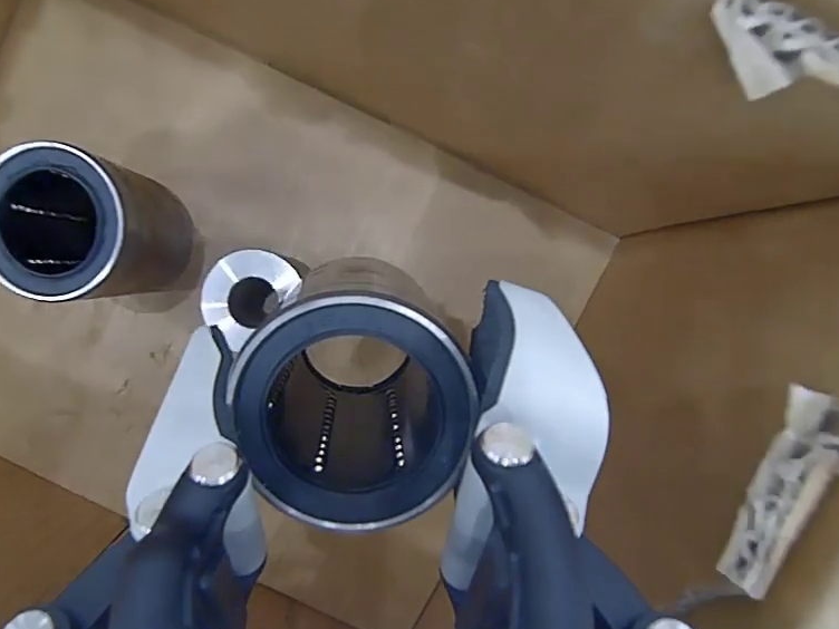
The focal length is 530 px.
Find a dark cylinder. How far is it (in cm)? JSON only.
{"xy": [60, 222], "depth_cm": 19.9}
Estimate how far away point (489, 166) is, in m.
0.224
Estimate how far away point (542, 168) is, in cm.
19.8
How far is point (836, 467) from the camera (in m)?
0.093
